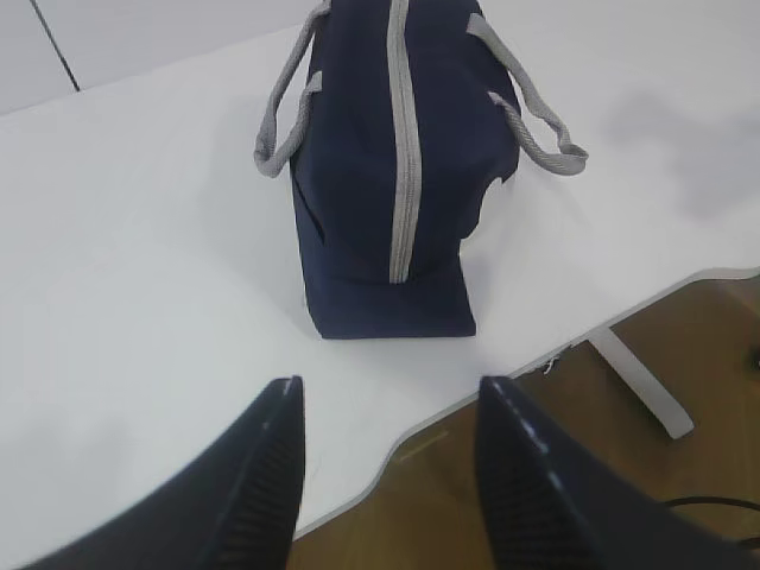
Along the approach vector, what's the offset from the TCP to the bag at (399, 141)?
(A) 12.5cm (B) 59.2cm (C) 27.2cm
C

